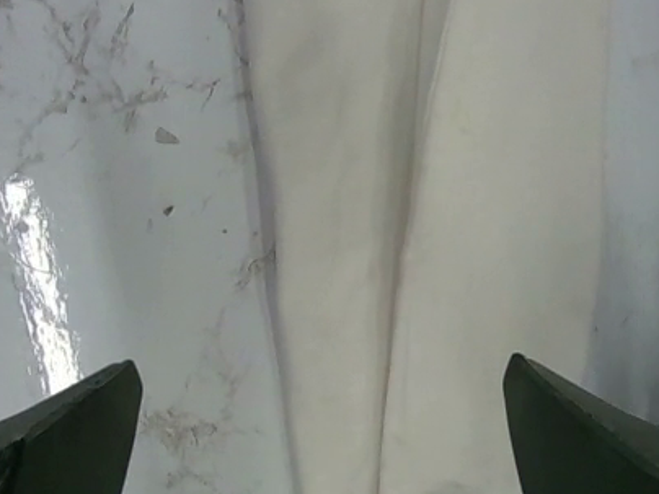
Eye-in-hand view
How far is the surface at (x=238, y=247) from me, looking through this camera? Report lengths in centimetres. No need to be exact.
about 31 cm

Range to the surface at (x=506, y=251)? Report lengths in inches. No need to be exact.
about 14 in

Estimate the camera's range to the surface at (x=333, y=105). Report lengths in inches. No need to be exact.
about 12 in

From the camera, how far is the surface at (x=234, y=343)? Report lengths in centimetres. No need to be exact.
about 32 cm

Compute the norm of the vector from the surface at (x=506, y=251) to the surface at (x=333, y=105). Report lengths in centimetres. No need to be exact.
about 13 cm

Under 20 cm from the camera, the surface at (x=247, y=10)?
no

